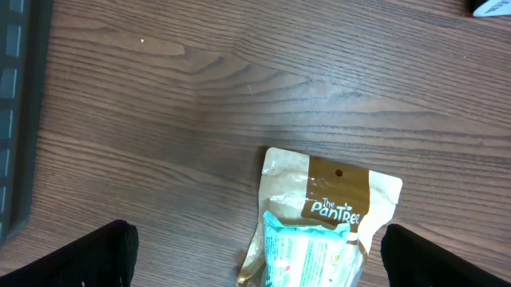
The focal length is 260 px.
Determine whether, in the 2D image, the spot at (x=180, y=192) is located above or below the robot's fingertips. Above
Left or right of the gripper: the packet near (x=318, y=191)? Right
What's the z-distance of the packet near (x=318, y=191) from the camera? 0.24 m
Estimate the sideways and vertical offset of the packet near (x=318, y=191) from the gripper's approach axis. Right 0.06 m and down 0.08 m
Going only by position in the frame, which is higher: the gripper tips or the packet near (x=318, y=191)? The packet near (x=318, y=191)
